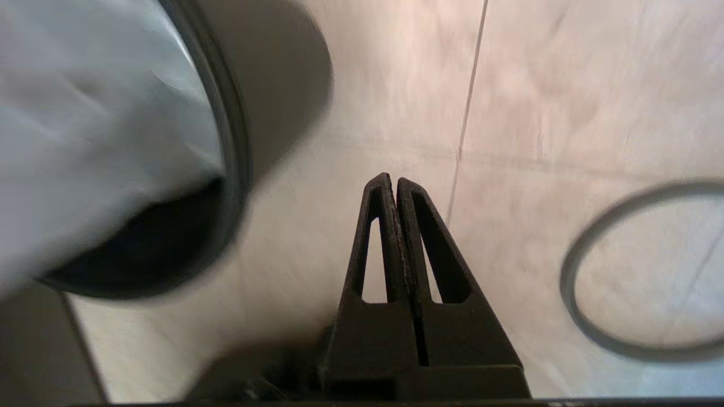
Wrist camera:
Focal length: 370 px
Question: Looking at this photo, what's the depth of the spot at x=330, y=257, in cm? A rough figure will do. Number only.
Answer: 53

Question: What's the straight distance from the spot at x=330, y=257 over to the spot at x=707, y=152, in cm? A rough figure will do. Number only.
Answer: 45

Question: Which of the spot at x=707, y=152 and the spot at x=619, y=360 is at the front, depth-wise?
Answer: spot at x=707, y=152

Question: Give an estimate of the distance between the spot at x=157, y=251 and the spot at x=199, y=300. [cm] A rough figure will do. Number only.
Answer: 39

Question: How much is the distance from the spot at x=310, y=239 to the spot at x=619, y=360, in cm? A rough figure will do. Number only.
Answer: 46

